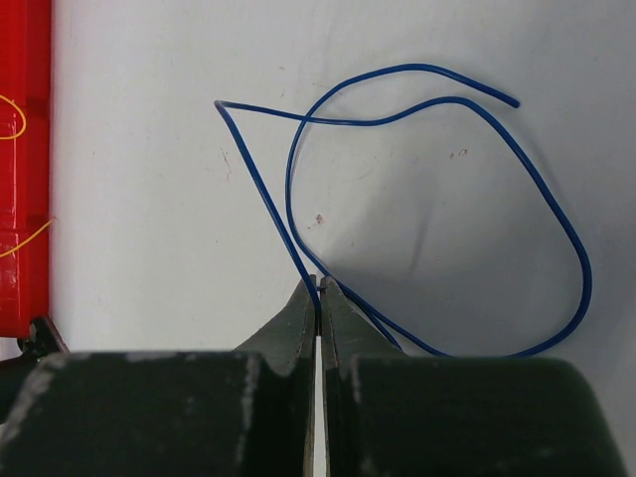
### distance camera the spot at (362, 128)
13.9 cm.

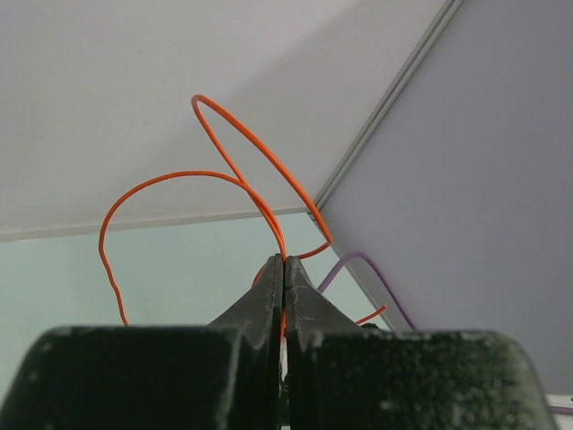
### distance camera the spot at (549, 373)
74.3 cm.

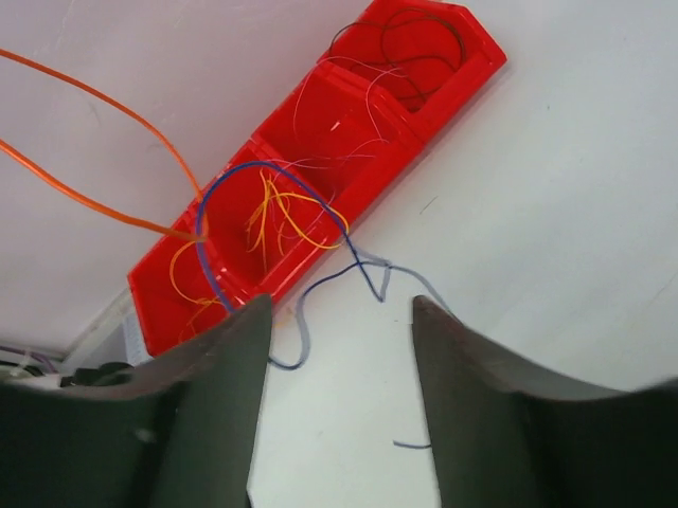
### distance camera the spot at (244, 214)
54.4 cm.

